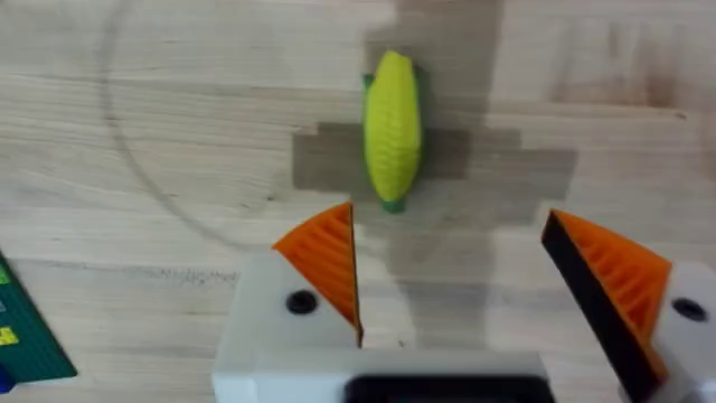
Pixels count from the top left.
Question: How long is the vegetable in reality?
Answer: 95 mm

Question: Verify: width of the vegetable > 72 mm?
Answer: no

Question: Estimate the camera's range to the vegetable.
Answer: 229 mm

